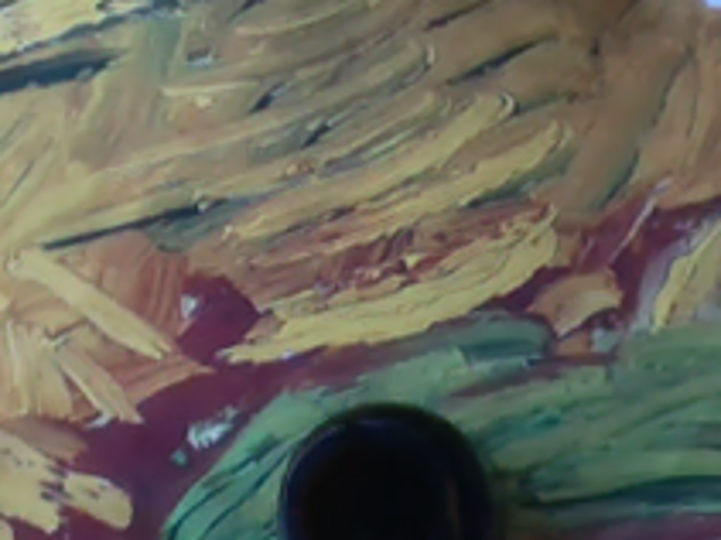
The surface at 172,463 lies at roughly 18.4in from the camera.
The depth of the surface at 63,56 is 19.4in.
In the real scene, the surface at 271,42 and the surface at 620,302 are separated by 5.3in, point to point.
The straight-line distance between the surface at 674,309 and the surface at 63,56 is 8.1in.
distance from the surface at 172,463 to the surface at 674,449 is roughly 5.9in
The surface at 445,46 is at a depth of 18.8in.
The camera is separated from the surface at 674,309 by 18.0in.
The image puts the surface at 620,302 at a depth of 18.1in.
